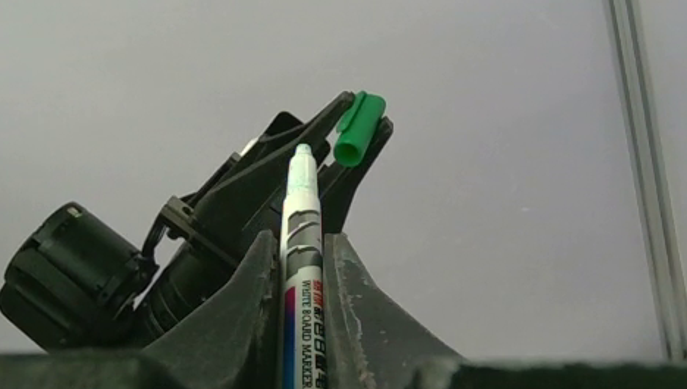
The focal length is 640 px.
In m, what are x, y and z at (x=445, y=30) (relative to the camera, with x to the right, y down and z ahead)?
(0.124, -0.203, 0.781)

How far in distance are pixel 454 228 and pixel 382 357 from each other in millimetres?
752

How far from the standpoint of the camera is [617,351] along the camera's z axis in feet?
3.05

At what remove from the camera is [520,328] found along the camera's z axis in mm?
871

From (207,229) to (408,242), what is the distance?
0.55 metres

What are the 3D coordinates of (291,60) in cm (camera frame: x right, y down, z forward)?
(-6.1, -15.5, 72.6)

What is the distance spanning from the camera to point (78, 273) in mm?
319

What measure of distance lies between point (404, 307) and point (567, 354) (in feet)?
0.86

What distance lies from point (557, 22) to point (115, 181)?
586 millimetres

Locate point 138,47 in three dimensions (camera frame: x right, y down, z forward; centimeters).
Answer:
(-22.5, -16.1, 67.9)

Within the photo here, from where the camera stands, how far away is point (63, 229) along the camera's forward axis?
32.4 cm

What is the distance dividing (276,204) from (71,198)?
50.4cm

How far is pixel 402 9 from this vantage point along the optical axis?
0.76 m

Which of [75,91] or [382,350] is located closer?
[382,350]

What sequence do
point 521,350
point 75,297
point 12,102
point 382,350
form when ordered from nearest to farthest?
1. point 382,350
2. point 75,297
3. point 12,102
4. point 521,350

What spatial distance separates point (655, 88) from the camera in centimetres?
85.1

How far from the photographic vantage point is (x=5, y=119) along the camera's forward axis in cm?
65.1

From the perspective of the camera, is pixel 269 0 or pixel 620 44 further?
pixel 620 44

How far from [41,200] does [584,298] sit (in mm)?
713

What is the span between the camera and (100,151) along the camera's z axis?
0.68 meters

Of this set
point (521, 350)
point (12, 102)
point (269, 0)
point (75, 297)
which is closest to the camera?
point (75, 297)

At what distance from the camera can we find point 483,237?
2.739ft

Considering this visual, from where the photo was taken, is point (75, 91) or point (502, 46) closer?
point (75, 91)
